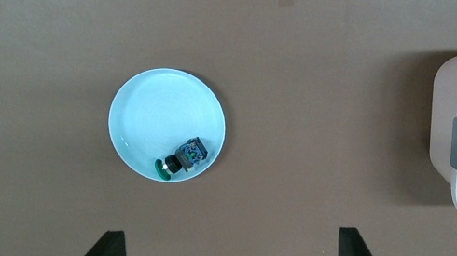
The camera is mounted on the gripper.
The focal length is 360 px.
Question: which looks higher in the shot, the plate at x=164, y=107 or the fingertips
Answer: The plate at x=164, y=107

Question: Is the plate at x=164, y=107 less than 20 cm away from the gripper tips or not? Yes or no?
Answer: No

